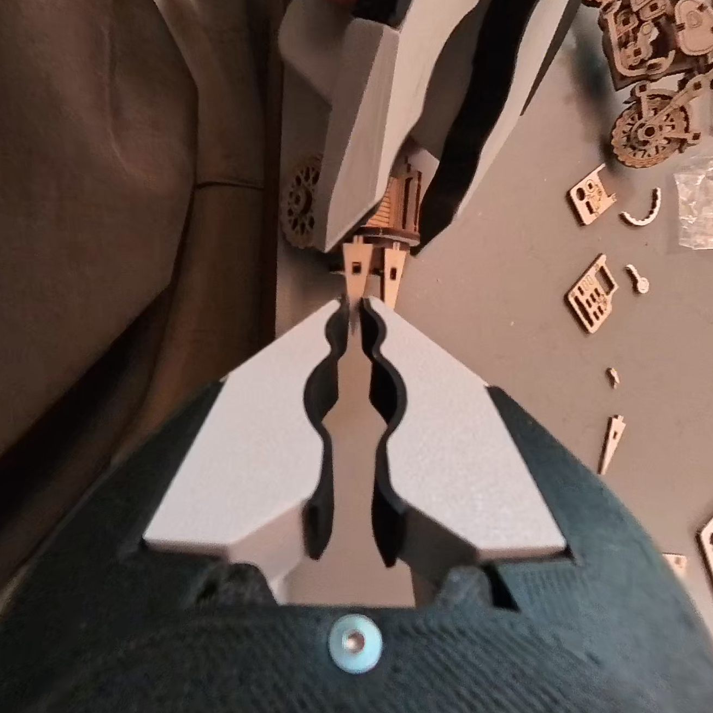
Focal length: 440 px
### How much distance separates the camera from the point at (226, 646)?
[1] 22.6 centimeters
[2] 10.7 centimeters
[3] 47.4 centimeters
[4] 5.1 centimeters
[4]

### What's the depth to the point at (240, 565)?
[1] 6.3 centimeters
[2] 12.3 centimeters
[1]

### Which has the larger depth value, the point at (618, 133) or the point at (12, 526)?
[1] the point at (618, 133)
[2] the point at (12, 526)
[1]

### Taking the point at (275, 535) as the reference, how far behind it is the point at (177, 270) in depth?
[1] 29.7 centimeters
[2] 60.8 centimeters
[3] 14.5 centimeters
[3]

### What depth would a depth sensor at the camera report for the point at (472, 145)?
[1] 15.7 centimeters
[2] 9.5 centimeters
[1]

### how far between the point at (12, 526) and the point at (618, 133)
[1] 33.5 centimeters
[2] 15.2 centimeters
[1]

